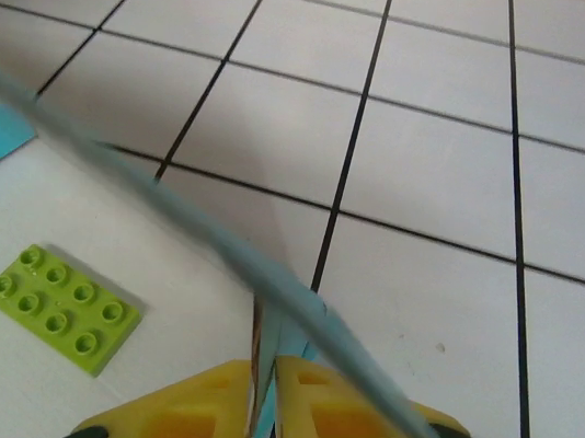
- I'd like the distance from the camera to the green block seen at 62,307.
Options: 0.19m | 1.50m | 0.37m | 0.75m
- 0.19m
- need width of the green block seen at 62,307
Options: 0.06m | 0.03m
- 0.03m
